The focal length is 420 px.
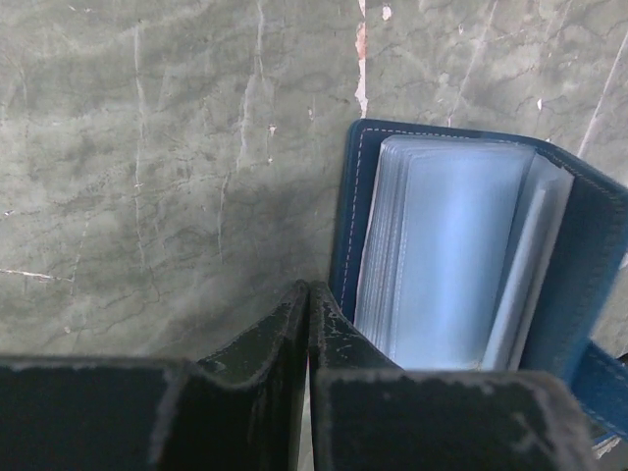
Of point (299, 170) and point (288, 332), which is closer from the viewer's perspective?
point (288, 332)

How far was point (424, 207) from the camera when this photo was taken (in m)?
0.133

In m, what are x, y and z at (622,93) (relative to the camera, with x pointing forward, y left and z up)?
(0.190, -0.143, 0.066)

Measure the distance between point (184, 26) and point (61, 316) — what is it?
3.46 inches

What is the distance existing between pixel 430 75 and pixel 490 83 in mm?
29

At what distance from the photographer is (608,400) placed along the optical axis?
0.357 ft

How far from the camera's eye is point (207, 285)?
138 millimetres

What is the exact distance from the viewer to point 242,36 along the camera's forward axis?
119 mm

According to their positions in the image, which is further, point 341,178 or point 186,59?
point 341,178

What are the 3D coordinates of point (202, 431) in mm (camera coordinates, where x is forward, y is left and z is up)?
(36, 9, -17)

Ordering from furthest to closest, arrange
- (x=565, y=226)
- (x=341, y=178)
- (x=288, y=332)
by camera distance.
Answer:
(x=341, y=178)
(x=565, y=226)
(x=288, y=332)

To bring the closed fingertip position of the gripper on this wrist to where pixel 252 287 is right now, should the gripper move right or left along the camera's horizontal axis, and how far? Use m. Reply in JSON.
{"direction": "left", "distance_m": 0.019}

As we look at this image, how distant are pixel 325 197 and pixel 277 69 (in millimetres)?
44

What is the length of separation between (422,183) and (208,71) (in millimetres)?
71

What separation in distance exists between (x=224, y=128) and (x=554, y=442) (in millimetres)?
114

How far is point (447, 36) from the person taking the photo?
14.5cm

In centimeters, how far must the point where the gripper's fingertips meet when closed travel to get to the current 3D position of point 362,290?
1.9

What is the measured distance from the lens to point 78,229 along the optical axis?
11.7 cm

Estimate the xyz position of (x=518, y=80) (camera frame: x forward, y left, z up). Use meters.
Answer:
(0.163, -0.080, 0.061)

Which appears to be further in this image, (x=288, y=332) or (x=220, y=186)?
(x=220, y=186)

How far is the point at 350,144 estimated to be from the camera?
14.0 cm

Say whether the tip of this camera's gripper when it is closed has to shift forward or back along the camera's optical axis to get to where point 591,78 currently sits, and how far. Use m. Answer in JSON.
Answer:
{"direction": "forward", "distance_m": 0.030}

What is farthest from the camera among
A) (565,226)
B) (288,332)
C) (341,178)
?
(341,178)

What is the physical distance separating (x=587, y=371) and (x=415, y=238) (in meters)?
0.061

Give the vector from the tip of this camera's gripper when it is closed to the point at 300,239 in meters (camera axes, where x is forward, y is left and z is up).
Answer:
(-0.003, 0.003, 0.017)

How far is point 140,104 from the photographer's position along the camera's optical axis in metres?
0.114

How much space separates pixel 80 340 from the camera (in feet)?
0.416
